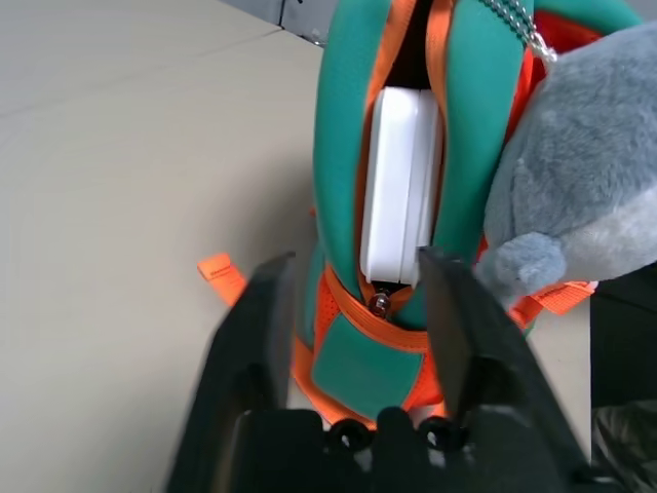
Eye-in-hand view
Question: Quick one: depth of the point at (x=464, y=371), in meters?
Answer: 0.082 m

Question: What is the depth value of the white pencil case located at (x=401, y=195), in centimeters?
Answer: 17.1 cm

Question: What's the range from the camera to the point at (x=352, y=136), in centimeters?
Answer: 17.0 cm

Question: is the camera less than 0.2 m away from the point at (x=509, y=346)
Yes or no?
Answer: yes

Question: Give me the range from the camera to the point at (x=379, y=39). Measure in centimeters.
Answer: 15.9 cm

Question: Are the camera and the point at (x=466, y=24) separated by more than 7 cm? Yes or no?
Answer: yes

